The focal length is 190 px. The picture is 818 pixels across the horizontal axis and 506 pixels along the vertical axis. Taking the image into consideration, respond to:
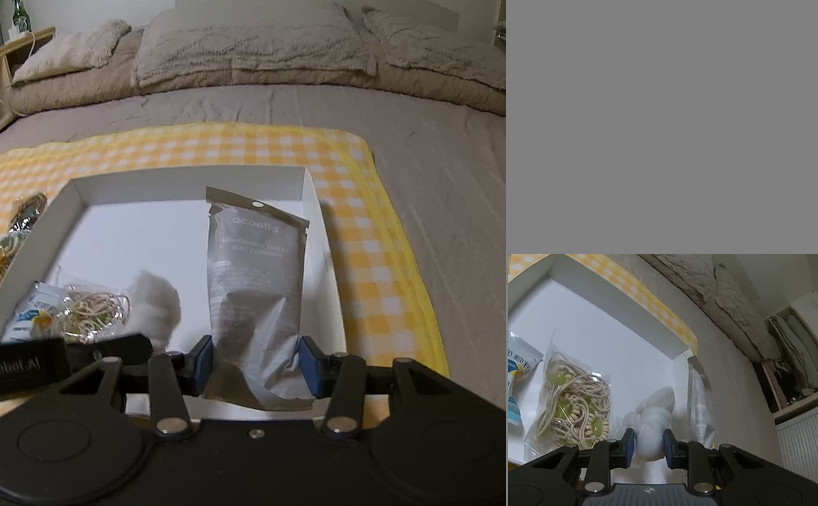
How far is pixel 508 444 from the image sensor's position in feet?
0.34

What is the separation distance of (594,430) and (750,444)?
60.3cm

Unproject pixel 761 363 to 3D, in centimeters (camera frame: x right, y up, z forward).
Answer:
(78.4, 13.7, 132.5)

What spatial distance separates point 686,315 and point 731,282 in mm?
619

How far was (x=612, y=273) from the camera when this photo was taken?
1.235ft

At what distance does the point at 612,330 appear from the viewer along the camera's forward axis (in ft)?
0.94

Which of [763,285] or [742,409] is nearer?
[742,409]

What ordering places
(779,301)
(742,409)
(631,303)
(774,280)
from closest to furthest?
1. (631,303)
2. (742,409)
3. (774,280)
4. (779,301)

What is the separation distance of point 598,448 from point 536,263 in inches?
8.75

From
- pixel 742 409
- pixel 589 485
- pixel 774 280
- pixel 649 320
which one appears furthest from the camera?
pixel 774 280

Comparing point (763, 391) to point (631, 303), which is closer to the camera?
point (631, 303)

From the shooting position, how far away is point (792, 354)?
113.1cm

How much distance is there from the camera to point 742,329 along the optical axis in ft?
3.50

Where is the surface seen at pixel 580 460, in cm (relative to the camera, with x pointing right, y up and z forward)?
(-4.2, -4.2, 8.2)

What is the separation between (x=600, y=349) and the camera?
24.7 centimetres

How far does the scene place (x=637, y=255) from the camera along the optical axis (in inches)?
24.83

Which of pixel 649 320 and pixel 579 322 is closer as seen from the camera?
pixel 579 322

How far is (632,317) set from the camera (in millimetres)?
314

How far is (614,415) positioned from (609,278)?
313 mm

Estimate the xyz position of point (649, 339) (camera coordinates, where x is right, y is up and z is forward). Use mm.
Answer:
(-26, 79, 355)

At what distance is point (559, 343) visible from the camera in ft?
0.64

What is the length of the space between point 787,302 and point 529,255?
1.77 m

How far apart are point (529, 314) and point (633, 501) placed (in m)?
0.23
